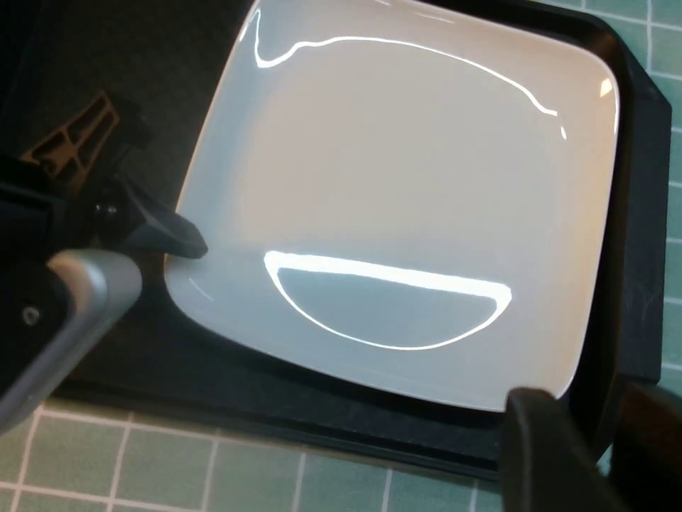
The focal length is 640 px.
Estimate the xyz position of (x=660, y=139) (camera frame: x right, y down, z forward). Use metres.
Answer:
(0.194, -0.071, 0.391)

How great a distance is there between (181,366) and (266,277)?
69mm

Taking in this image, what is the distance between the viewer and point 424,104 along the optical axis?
40.6 cm

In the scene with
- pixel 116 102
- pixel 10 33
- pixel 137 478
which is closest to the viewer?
pixel 116 102

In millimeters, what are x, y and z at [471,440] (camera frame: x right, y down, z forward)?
(73, 104, 360)

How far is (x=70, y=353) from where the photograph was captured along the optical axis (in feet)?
0.709

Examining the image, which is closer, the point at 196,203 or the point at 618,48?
the point at 196,203

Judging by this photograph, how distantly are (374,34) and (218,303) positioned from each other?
0.197 m

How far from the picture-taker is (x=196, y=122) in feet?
1.330

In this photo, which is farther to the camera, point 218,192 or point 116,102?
point 218,192

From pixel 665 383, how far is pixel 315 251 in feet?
0.732

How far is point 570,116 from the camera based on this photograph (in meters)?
0.402

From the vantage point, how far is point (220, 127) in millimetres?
386

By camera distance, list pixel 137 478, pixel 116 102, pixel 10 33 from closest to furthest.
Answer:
pixel 116 102 < pixel 137 478 < pixel 10 33

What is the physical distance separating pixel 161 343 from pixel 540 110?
27.0cm

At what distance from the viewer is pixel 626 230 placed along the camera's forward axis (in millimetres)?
372

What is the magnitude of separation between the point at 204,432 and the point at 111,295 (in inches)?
6.79

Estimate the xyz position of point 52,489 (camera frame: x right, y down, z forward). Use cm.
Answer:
(-15.3, 12.4, 34.4)

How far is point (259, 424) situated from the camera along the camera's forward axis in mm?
350

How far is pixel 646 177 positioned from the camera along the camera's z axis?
1.254 ft

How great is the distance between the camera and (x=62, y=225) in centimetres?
28.0

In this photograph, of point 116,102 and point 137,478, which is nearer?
point 116,102
